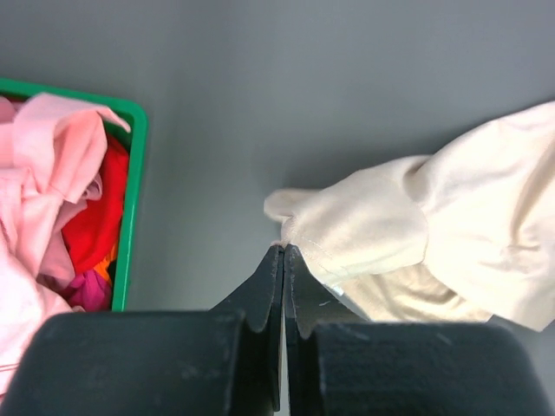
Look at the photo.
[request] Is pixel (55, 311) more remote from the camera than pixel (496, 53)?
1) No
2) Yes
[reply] 1)
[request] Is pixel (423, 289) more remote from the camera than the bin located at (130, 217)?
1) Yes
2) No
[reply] 1)
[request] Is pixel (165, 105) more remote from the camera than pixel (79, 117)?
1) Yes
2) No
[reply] 1)
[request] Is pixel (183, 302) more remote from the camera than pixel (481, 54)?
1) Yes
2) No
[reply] 2)
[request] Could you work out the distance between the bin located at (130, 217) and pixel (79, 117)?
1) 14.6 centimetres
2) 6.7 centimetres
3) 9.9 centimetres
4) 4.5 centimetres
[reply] 3)
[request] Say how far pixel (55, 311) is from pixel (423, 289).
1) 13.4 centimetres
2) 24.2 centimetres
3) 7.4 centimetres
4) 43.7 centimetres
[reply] 4)
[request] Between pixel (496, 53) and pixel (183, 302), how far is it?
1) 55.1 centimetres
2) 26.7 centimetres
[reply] 1)
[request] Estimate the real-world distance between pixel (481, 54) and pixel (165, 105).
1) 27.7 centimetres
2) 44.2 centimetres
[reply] 2)
